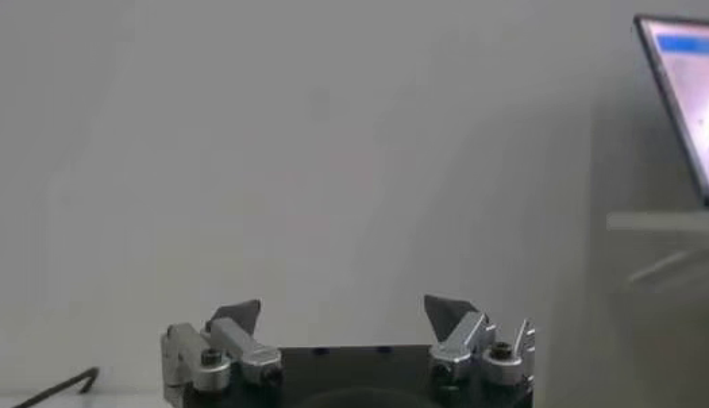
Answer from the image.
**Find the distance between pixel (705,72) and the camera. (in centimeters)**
51.6 cm.

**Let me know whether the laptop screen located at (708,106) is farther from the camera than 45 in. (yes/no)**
No.

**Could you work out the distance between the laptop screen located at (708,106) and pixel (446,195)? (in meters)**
0.290 m.

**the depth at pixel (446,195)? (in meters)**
0.561 m.

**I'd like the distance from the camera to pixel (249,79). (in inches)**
20.7 in.

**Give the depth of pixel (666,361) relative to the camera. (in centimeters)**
59.7 cm.

